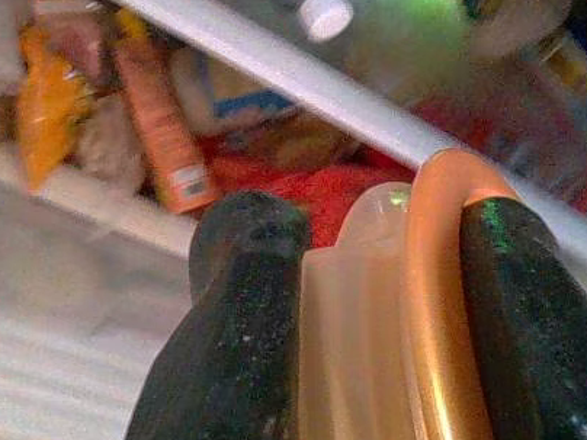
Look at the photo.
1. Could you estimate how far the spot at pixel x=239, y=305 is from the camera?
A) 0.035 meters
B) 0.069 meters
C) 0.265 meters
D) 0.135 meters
B)
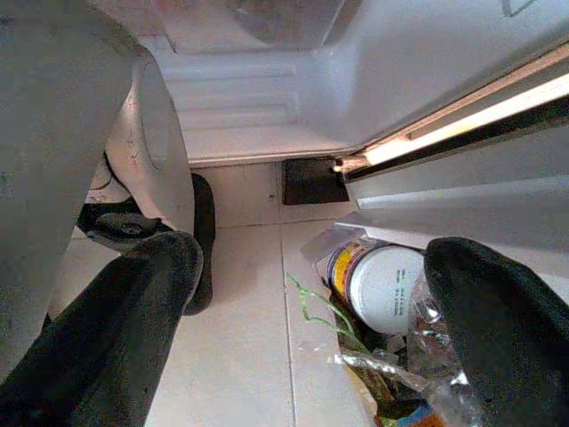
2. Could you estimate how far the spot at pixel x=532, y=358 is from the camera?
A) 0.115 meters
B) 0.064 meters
B)
